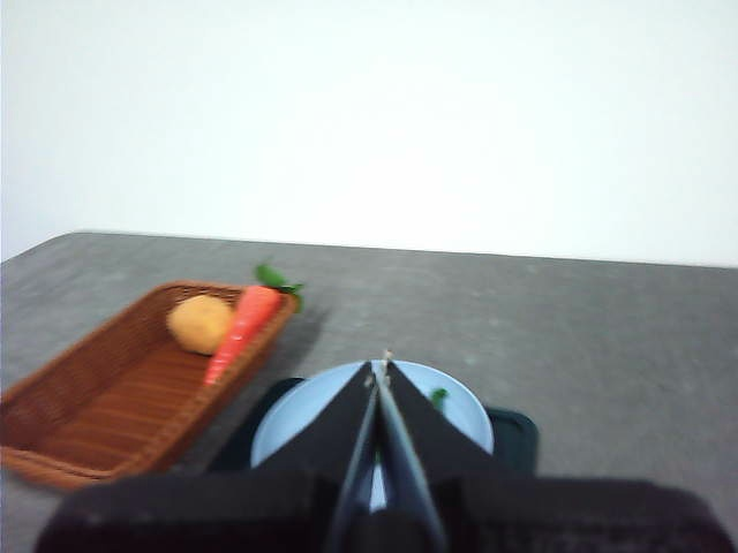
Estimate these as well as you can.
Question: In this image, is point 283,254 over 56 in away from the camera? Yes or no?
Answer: No.

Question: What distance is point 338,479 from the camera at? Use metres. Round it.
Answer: I'd say 0.08 m.

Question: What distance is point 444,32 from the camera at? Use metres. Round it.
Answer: I'd say 0.67 m.

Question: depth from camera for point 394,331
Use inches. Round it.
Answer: Estimated at 25 in.

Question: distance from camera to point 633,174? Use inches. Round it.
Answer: I'd estimate 27 in.

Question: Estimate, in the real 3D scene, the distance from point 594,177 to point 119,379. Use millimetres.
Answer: Looks like 635 mm.

